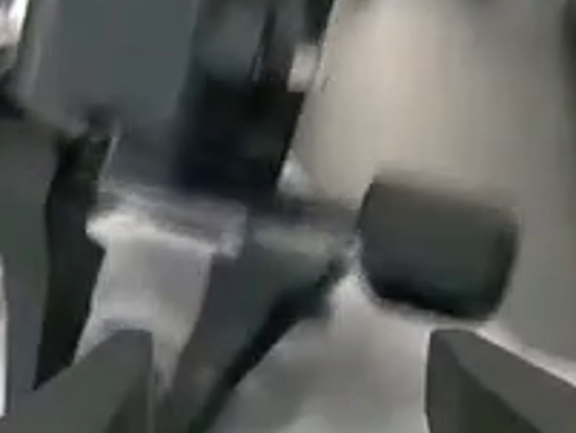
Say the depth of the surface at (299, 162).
447 millimetres.
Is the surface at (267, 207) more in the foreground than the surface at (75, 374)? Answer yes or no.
No.
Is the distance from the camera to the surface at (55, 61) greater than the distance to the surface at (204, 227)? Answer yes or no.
No.
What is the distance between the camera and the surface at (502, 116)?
476 millimetres.
